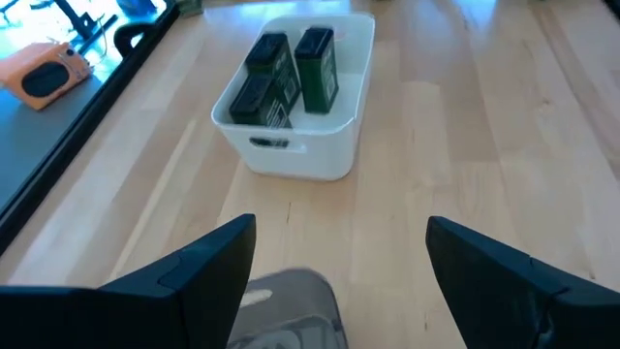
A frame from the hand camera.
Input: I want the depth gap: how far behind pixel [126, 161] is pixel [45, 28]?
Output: That's about 2307 millimetres.
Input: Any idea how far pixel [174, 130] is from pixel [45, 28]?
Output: 3370 millimetres or so.
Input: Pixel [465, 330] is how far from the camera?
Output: Estimated at 84 millimetres.
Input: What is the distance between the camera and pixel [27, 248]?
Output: About 343 millimetres.
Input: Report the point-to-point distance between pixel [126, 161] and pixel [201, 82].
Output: 160 millimetres
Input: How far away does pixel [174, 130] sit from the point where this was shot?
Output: I'd say 421 millimetres.
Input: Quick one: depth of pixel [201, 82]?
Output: I'd say 474 millimetres.
